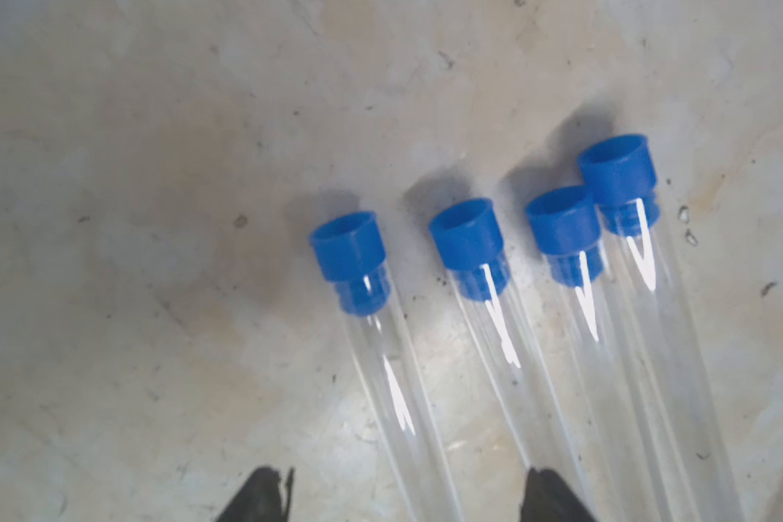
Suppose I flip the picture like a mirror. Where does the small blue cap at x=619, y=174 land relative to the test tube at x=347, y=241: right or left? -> left
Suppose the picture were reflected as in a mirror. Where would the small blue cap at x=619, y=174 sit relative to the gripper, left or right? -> left
